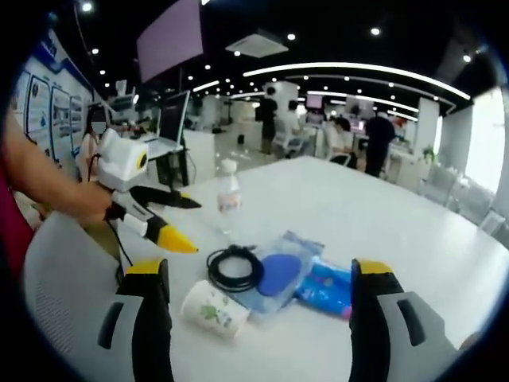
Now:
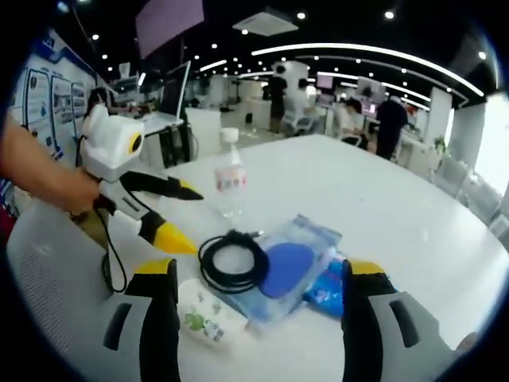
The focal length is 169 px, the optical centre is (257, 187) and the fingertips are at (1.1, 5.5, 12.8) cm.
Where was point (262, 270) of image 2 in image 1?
[258, 275]
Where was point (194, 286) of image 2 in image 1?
[206, 285]
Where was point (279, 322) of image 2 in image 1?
[274, 314]
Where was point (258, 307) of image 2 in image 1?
[256, 303]
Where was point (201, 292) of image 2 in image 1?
[212, 290]
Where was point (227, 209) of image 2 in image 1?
[227, 228]
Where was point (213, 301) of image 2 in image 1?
[222, 296]
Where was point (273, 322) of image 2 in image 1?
[270, 314]
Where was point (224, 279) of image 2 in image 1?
[228, 282]
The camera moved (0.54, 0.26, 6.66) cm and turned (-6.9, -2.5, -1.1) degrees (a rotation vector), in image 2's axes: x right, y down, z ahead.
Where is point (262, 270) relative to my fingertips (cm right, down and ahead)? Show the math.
Match in image 1: (258, 275)
Lens distortion: too large to triangulate
Depth by eye ≈ 21.7 cm
Right of the camera ≈ 0.6 cm
Down from the camera ≈ 11.6 cm
From the fingertips = (right, down, depth) − fingertips = (0.6, 11.6, 21.7) − (1.1, 5.5, 12.8) = (-0.5, 6.1, 8.9) cm
Is that point where the fingertips would close? no
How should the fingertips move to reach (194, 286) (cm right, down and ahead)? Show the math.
Match in image 1: (206, 285)
Lens distortion: large, but it mostly cancels out here
Corrected for the turn = (206, 285) rotated by (6.9, 2.5, 1.1) degrees = (215, 258)
Shift in y = 258 − 286 = -28 px
Pixels from centre = 258 − 187 = 71 px
Depth = (focal length × move down − pixels from centre × move ahead) / shift = (169 × 0.26 − 71 × 6.66) / (-28) = (43.94 − 472.86) / (-28) = -428.92 / (-28) = 15.3 cm
Right of the camera ≈ -6.9 cm
Down from the camera ≈ 10.8 cm
From the fingertips = (right, down, depth) − fingertips = (-6.9, 10.8, 15.3) − (1.1, 5.5, 12.8) = (-8.0, 5.3, 2.5) cm
Is that point where the fingertips would close? no
